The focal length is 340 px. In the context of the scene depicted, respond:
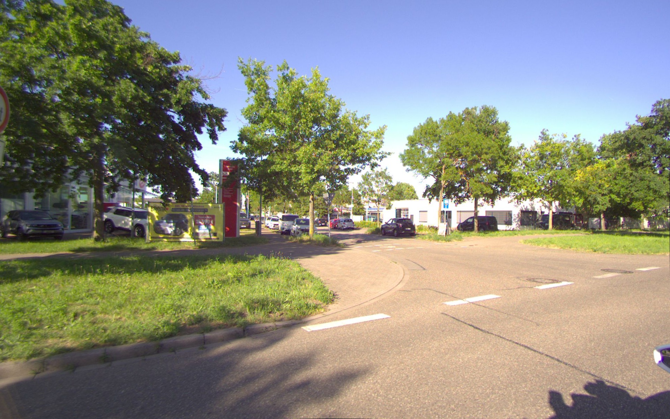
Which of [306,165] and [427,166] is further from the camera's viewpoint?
[427,166]

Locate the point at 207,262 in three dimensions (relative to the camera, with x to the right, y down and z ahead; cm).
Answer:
(-377, 139, 998)

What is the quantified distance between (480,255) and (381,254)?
3849mm

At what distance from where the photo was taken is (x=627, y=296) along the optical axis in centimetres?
658

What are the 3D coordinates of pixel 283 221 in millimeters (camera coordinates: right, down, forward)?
(-4838, 836, 30559)

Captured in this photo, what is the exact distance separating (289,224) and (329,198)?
11.6m

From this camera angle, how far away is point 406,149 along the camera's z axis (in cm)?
2446

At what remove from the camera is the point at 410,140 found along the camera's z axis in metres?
25.3

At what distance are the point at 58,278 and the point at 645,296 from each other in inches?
472

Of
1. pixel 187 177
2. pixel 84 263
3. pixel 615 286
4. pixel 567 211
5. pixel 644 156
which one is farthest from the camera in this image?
pixel 567 211

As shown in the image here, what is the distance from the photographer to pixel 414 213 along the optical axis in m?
61.3

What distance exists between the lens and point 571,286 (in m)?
7.63

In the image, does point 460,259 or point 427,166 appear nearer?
point 460,259

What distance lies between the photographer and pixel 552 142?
32.7 meters

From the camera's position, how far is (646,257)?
43.3ft

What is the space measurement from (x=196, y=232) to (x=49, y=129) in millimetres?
6685

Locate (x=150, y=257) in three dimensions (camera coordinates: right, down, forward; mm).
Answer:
(-5633, 1323, 10368)

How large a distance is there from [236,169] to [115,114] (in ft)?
31.0

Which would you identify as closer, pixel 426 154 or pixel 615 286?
pixel 615 286

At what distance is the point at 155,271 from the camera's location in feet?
26.7

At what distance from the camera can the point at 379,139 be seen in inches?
759

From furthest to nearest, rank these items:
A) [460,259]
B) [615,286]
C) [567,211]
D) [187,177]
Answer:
[567,211] → [187,177] → [460,259] → [615,286]

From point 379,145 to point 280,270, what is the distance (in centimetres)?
1462
